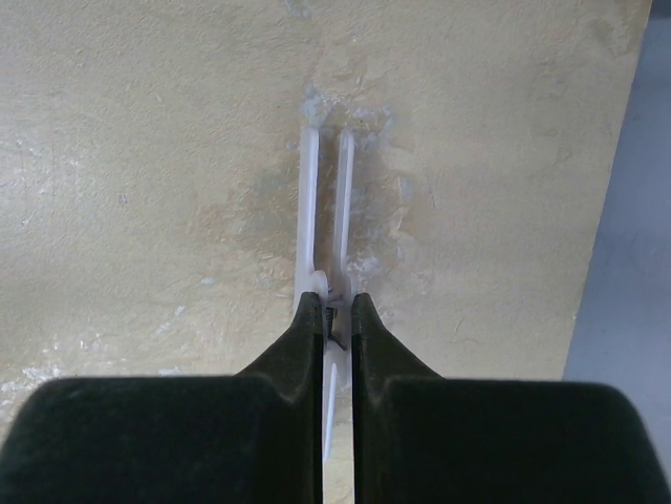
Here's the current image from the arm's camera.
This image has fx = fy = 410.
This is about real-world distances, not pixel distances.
Operator: Work out how far the point at [257, 91] is from the point at [124, 287].
Robot: 0.10 m
Operator: Can you tell me whether the point at [636, 198] or the point at [124, 287] is closer to the camera?
Robot: The point at [124, 287]
Operator: Report the depth value at the point at [257, 91].
Robot: 0.17 m
Operator: What is the true 3D distance from the point at [636, 198] to the point at [293, 242]?
Robot: 0.18 m
Operator: Estimate, in the real 3D scene, the distance from the point at [2, 160] to the point at [360, 51].
Robot: 0.15 m
Operator: Do you think the point at [293, 242] or the point at [516, 318] is closer to the camera?
Robot: The point at [293, 242]
Operator: Please report the distance between the lens and the point at [2, 160].
Robot: 0.16 m
